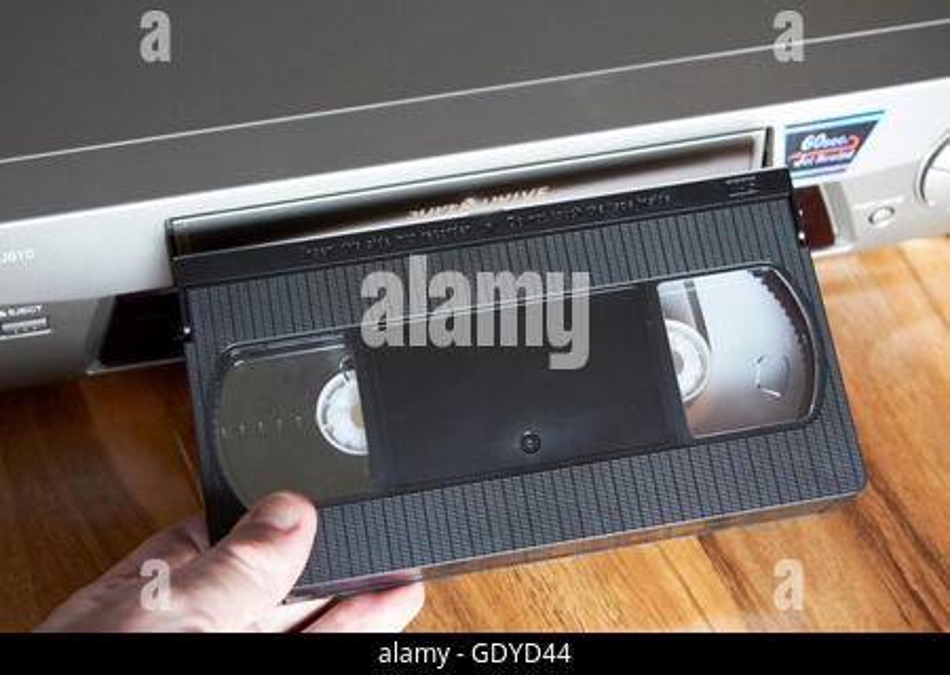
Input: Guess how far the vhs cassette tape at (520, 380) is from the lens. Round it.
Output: Roughly 50 cm
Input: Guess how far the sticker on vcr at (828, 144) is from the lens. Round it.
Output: Roughly 50 cm
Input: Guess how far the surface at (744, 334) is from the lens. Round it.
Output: Roughly 52 cm
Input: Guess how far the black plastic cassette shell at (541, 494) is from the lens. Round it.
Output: Roughly 48 cm
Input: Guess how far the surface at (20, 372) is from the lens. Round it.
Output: Roughly 54 cm
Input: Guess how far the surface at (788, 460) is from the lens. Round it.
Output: Roughly 48 cm
